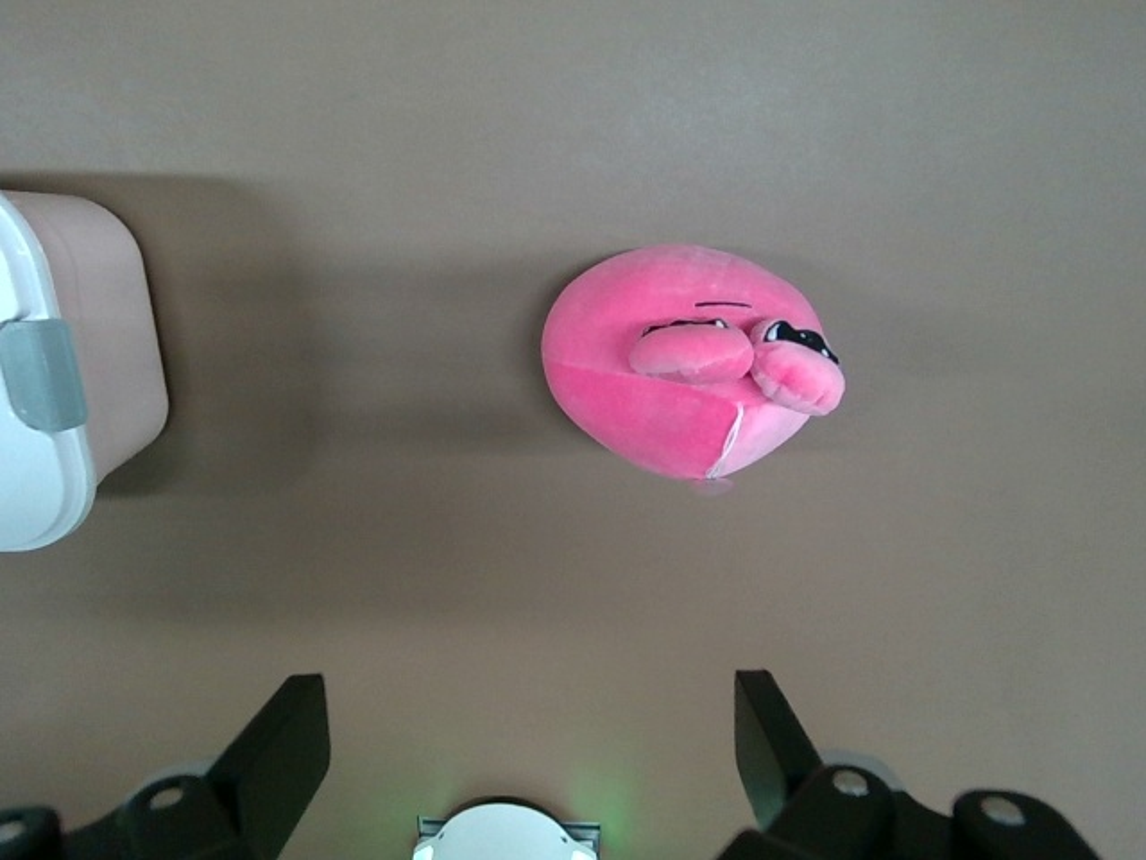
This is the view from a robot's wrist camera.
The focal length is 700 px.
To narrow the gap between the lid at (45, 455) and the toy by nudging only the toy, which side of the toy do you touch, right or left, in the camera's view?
right
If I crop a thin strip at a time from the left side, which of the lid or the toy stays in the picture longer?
the toy
